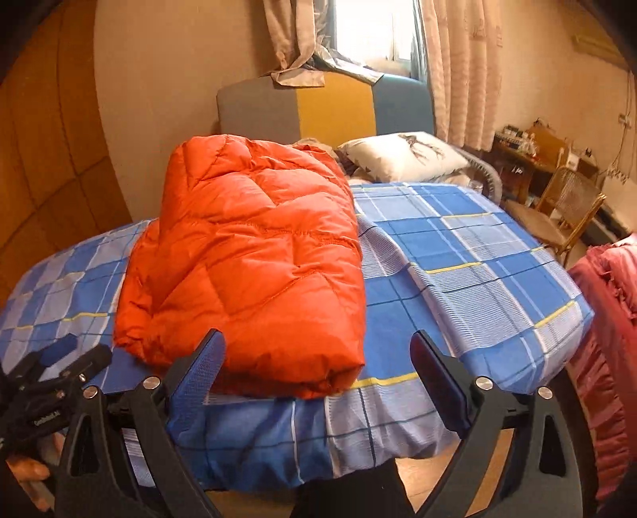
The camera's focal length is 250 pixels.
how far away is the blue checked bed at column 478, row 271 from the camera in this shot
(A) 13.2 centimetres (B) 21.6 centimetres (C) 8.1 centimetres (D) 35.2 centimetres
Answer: D
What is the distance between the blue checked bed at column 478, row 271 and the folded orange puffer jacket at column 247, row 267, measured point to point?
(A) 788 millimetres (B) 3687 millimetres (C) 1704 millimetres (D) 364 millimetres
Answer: D
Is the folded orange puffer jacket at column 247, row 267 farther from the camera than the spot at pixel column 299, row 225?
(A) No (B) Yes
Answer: A
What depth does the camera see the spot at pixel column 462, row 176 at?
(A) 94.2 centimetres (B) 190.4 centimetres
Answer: A
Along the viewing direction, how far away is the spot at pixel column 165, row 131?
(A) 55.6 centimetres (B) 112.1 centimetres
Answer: B
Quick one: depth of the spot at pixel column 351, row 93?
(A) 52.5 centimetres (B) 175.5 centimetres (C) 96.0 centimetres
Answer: C
